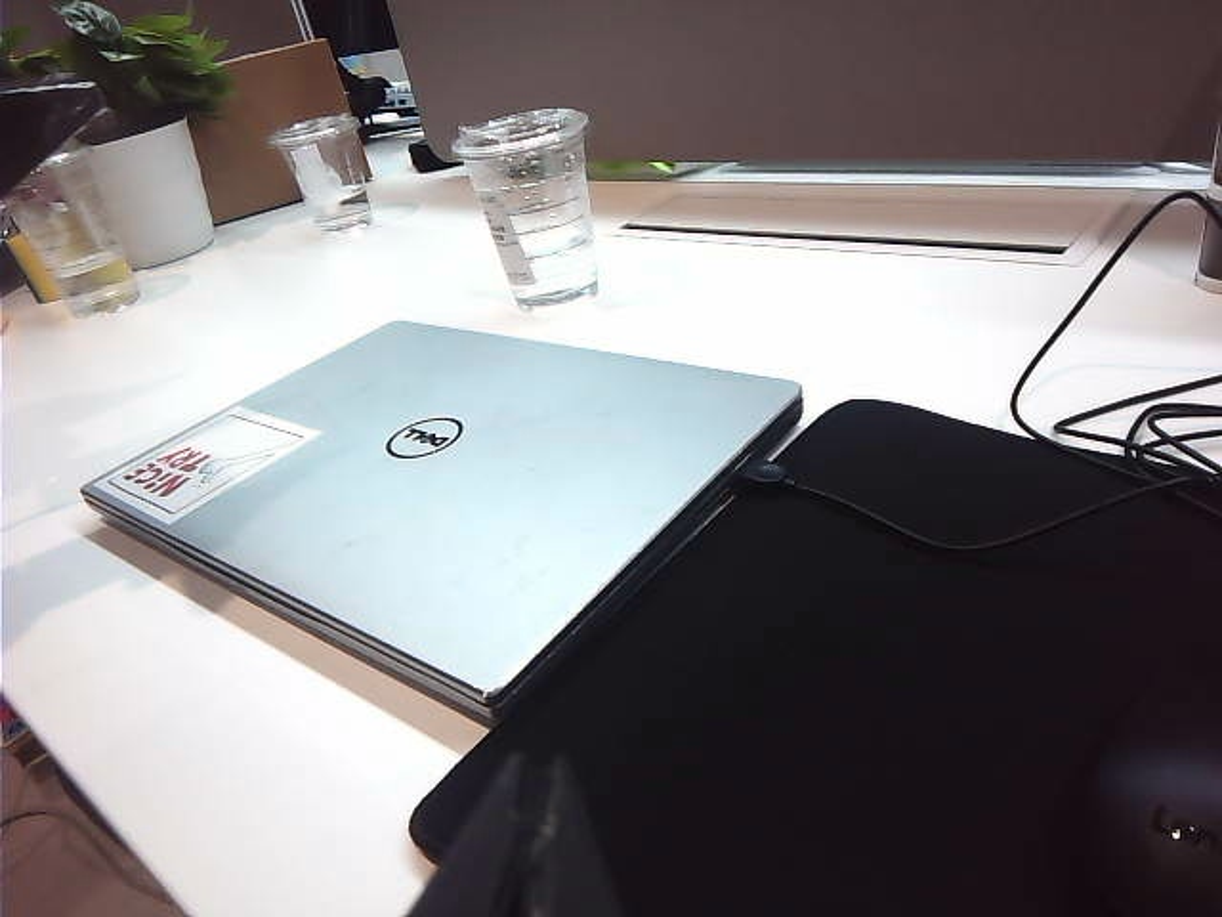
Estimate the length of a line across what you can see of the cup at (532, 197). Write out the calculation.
Actual size ~ 13.5 cm
Edge pixels: (516, 113), (554, 302)
Size in pixels = sqrt((554 - 516)**2 + (302 - 113)**2) = 193 px
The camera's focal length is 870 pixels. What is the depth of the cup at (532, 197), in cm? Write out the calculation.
Distance = focal length * actual size / size in pixels = 870 * 13.5 / 193 = 60.9 cm
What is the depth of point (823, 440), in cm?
40.1
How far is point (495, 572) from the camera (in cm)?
34.0
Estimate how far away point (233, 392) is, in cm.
60.4
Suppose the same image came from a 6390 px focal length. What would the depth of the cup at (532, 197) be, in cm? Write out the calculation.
Distance = focal length * actual size / size in pixels = 6390 * 13.5 / 193 = 447.0 cm
